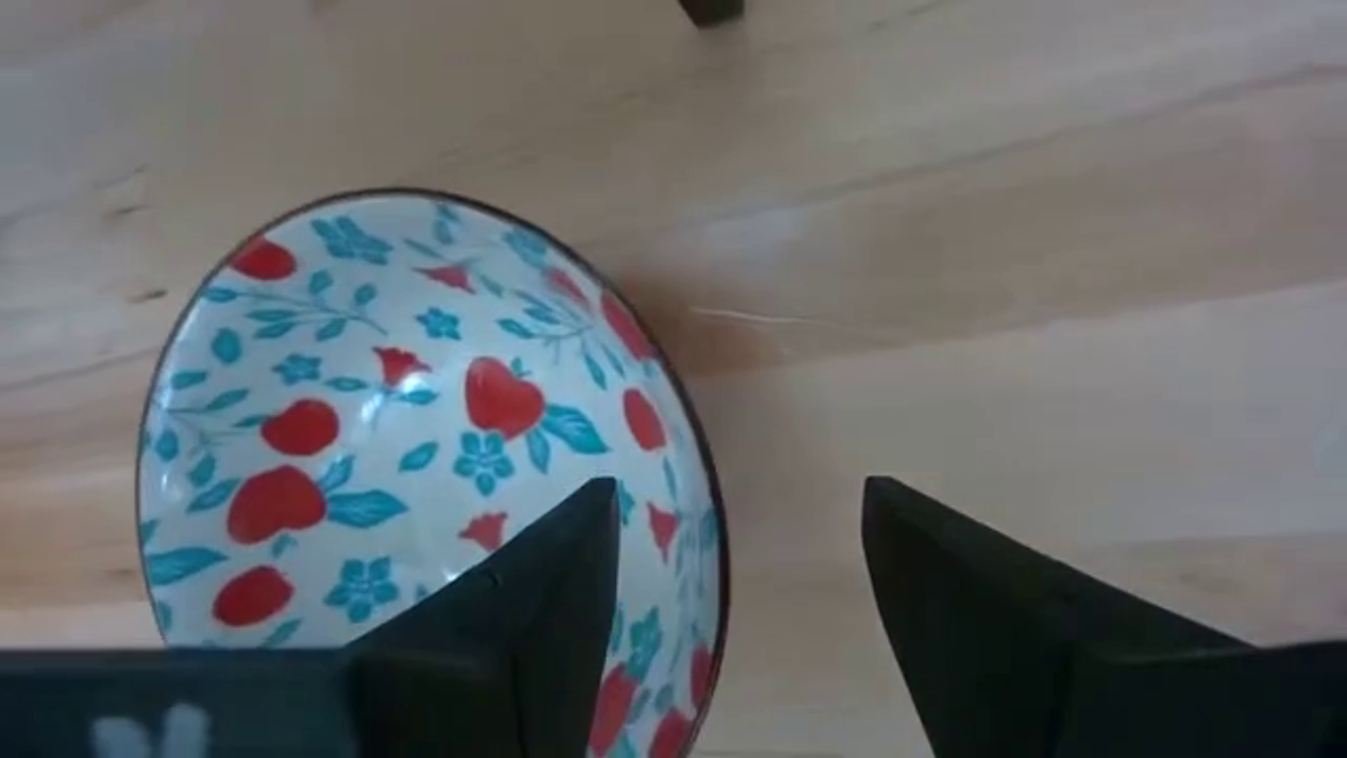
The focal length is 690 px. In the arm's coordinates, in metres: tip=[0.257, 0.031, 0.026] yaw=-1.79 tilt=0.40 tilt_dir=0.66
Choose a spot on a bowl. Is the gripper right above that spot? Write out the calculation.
Bowl: at (413, 371)
Spot straight below the gripper: (743, 500)
Offset right in the picture ≈ -0.084 m
Offset up in the picture ≈ 0.016 m
Picture right, in the arm's axes = (cos(yaw), sin(yaw)) = (cos(-1.79), sin(-1.79)) = (-0.217, -0.976)
Picture up, in the arm's axes = (-sin(yaw), cos(yaw)) = (0.976, -0.217)
Move = offset right × picture right + offset up × picture up = -0.084 × (-0.217, -0.976) + 0.016 × (0.976, -0.217) = (0.034, 0.079) m
Target = tip + move = (0.257, 0.031) + (0.034, 0.079) = (0.291, 0.110) m
Length of the move = √(0.034² + 0.079²) = 0.086 m
Lined up (within 0.02 m)? 0.086 ≥ 0.02, so no
